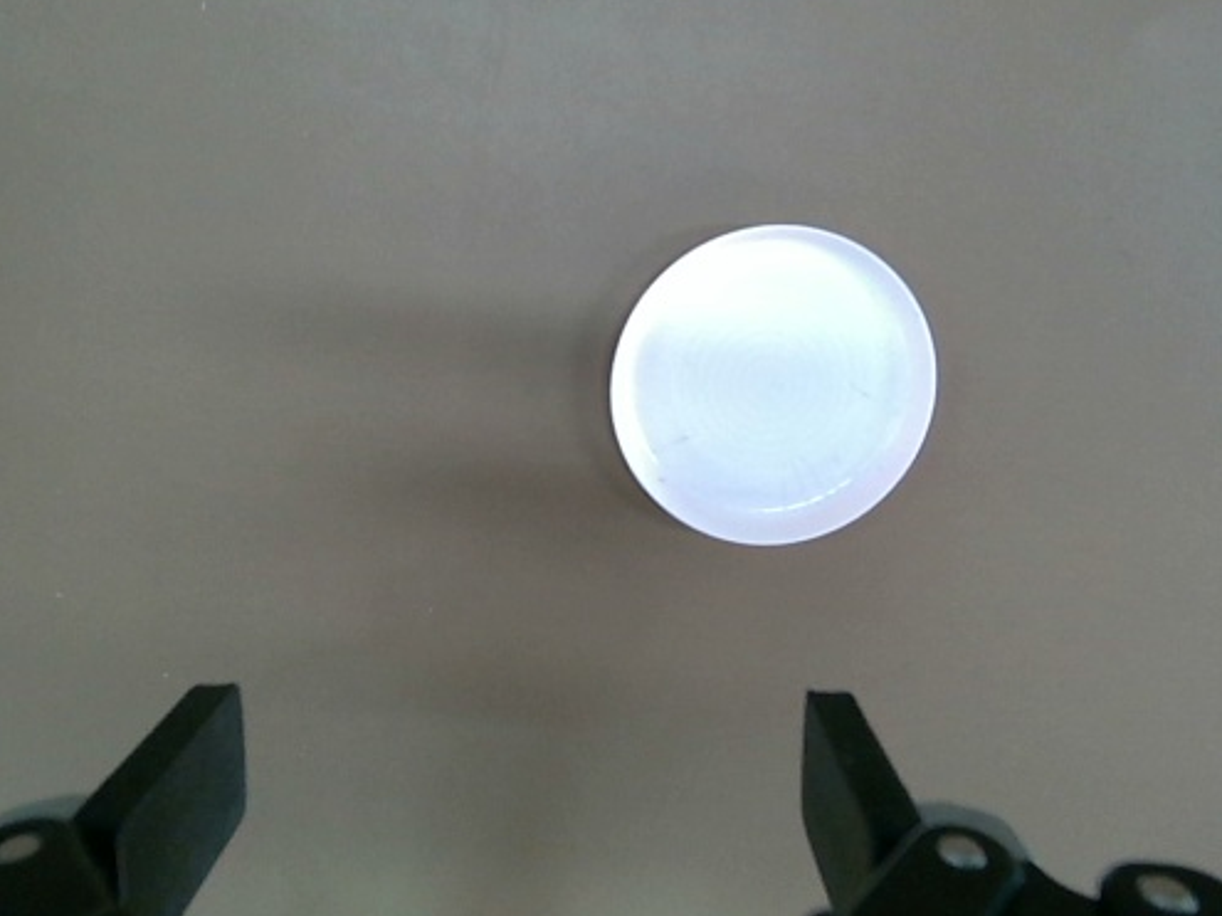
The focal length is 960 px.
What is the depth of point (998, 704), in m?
0.61
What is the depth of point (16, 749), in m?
0.58
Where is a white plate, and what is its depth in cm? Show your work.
Position in the image: (773, 364)
Edge pixels: (611, 385), (934, 385)
Size in the image = 934 - 611 = 323 px
True size ~ 18.6 cm
Depth = focal length * true size / size in the image = 960 * 18.6 / 323 = 55.3 cm
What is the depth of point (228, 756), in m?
0.15
